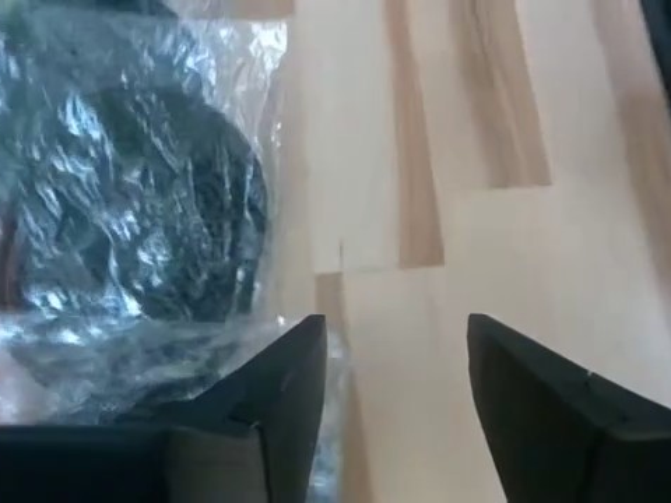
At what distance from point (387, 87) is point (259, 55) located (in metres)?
0.049

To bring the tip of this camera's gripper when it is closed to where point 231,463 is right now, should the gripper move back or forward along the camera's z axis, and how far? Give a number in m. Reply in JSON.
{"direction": "back", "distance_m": 0.062}

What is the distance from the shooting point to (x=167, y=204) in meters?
0.143

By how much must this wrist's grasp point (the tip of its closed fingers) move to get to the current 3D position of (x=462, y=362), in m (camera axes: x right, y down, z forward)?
(0.024, 0.015, 0.034)

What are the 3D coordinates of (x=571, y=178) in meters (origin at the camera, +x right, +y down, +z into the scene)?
(0.086, -0.027, 0.161)

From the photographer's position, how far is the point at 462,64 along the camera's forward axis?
0.562 feet

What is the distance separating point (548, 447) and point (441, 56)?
0.148 metres

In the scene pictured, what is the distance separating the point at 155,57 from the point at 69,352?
0.098 metres

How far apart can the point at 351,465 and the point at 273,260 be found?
0.067 meters

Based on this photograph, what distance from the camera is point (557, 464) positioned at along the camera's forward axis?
0.065m

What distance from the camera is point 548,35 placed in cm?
17.6

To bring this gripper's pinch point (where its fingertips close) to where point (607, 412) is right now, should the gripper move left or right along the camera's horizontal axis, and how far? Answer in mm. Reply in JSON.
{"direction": "right", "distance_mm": 21}

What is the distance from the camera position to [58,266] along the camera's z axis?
138mm

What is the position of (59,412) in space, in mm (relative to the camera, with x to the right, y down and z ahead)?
(-78, 46, 132)

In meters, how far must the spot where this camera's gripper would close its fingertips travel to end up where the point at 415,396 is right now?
0.041

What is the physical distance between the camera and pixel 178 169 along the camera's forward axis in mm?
146

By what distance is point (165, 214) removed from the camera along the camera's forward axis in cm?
14.2

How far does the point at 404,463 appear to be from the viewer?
0.440ft

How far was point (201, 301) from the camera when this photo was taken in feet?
0.451

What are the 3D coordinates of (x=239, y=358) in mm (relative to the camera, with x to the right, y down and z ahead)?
(-28, 32, 137)

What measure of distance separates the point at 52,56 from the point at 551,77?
0.178 meters

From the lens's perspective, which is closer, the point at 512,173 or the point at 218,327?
the point at 218,327

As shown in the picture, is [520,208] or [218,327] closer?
[218,327]

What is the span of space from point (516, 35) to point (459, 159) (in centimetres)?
6.1

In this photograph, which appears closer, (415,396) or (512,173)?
(415,396)
